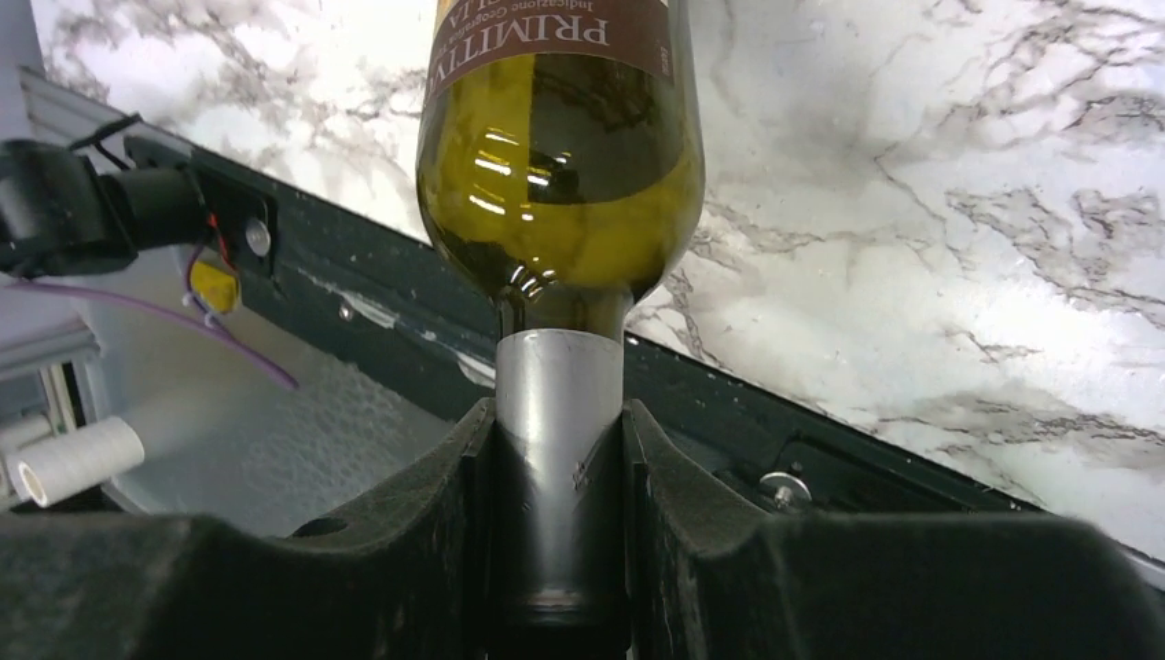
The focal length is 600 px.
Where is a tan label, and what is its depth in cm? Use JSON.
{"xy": [491, 30], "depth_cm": 12.9}
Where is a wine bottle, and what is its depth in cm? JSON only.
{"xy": [559, 154], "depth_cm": 12.2}
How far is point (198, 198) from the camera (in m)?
0.482
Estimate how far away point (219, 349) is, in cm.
57.3
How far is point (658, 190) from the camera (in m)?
0.130
